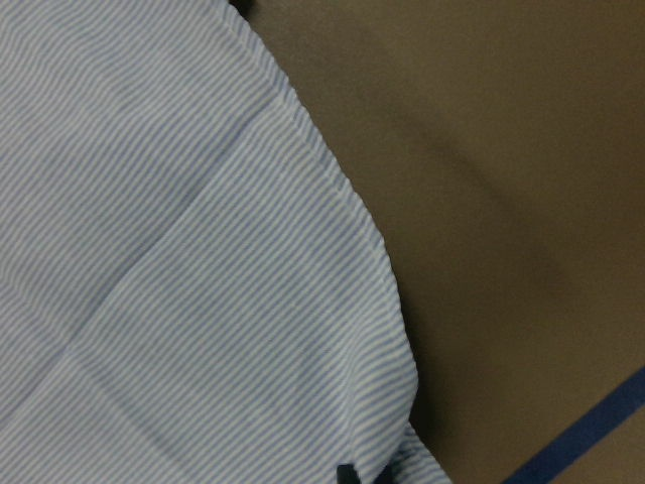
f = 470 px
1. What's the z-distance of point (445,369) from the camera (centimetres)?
About 16.7 cm.
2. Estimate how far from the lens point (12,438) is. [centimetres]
About 18.5 cm.
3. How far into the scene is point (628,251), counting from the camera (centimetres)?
About 16.0 cm.
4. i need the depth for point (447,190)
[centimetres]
About 16.9 cm.
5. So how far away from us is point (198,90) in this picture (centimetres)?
About 17.6 cm.
